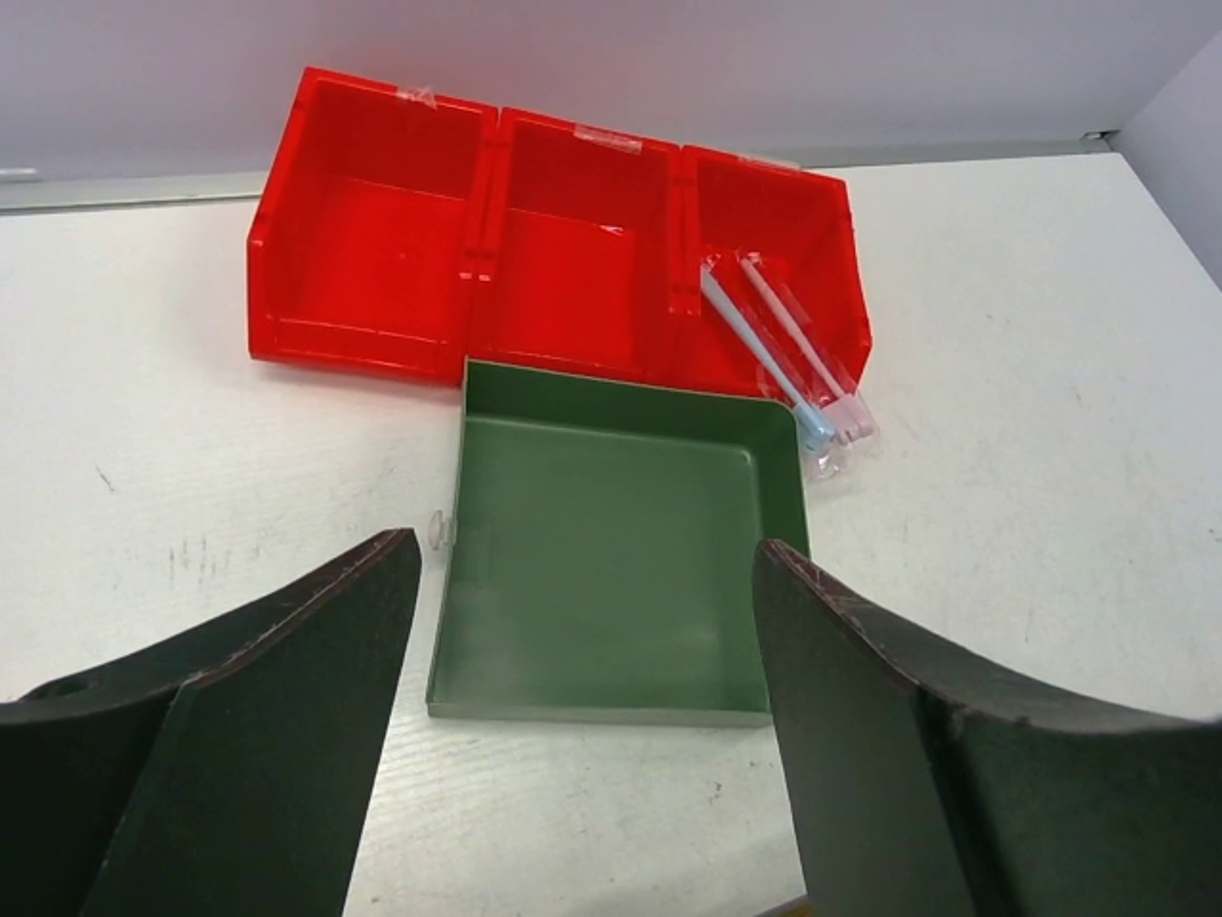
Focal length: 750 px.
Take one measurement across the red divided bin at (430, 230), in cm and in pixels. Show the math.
True size ≈ 35.7 cm
Edges: (259, 209), (860, 294)
Size in pixels = √((860 − 259)² + (294 − 209)²) = 607 px
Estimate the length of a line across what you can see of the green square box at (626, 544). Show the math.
True size ≈ 18.7 cm
Edges: (604, 721), (646, 387)
Size in pixels = √((646 − 604)² + (721 − 387)²) = 337 px
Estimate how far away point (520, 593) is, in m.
0.426
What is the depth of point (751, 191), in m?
0.511
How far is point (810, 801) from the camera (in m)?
0.105
